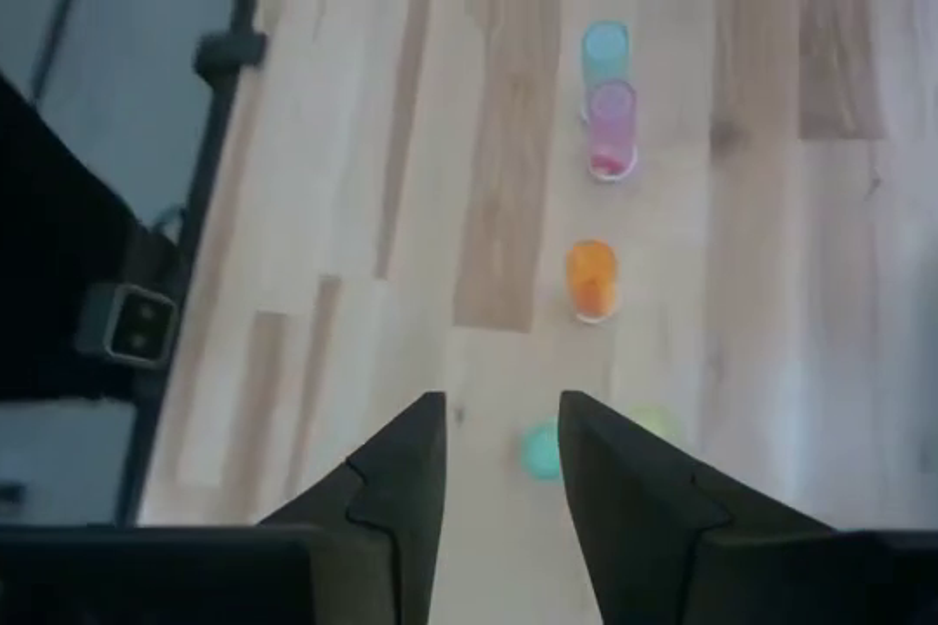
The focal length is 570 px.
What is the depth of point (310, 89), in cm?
39.0
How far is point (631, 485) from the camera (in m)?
0.07
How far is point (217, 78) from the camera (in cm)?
41.6
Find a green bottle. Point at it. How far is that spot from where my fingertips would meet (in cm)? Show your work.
Where the fingertips would meet: pixel (506, 412), depth ≈ 10.9 cm
Green bottle: pixel (541, 453), depth ≈ 23.4 cm
Ahead = object depth - fingertip depth = 23.4 - 10.9 = 12.5 cm
Right of the fingertips ≈ 2.7 cm
Down from the fingertips ≈ 3.9 cm
Straight-line distance = sqrt(ahead^2 + right^2 + down^2) = sqrt(12.5^2 + 2.7^2 + 3.9^2) = 13.4 cm
